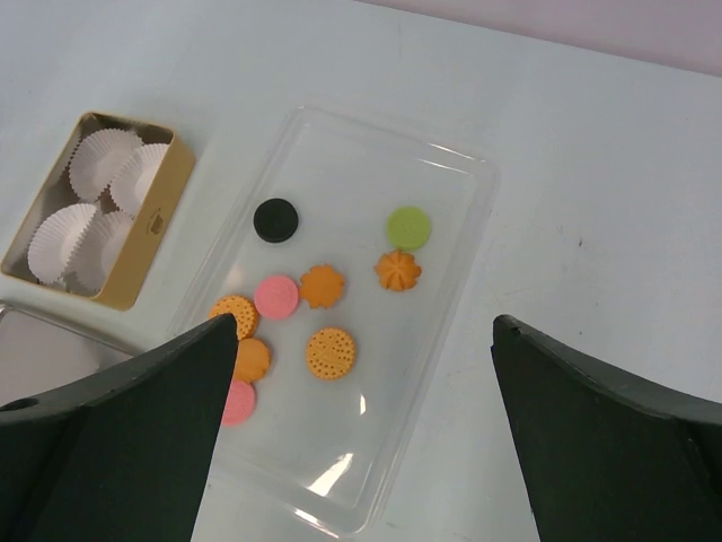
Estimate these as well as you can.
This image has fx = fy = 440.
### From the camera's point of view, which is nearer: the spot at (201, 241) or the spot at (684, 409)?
spot at (684, 409)

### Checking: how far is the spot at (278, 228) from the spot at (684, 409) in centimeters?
40.9

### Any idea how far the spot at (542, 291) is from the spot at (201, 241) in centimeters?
34.6

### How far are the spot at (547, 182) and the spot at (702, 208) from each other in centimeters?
15.0

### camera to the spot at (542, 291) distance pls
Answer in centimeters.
41.8

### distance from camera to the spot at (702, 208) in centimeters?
43.1

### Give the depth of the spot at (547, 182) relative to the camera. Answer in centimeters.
45.2

